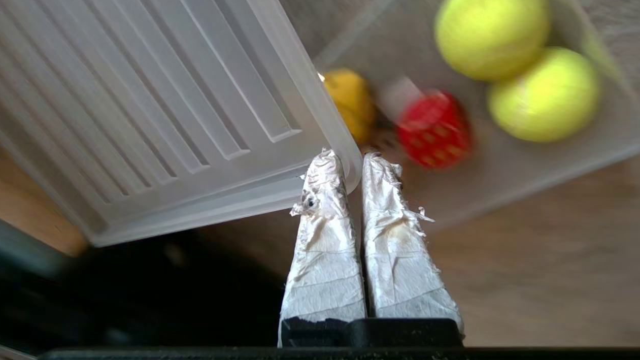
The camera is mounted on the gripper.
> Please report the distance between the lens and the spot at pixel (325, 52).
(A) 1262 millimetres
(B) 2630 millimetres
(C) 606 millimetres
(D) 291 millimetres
(D) 291 millimetres
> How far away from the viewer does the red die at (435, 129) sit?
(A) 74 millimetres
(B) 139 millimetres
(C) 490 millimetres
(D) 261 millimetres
(D) 261 millimetres
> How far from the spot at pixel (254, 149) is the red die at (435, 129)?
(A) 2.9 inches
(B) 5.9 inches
(B) 5.9 inches
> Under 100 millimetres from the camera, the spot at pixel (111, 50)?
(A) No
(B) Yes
(A) No
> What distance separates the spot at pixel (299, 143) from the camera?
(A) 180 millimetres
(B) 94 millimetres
(A) 180 millimetres
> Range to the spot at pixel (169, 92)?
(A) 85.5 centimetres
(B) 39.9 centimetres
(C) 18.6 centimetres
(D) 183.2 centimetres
(C) 18.6 centimetres
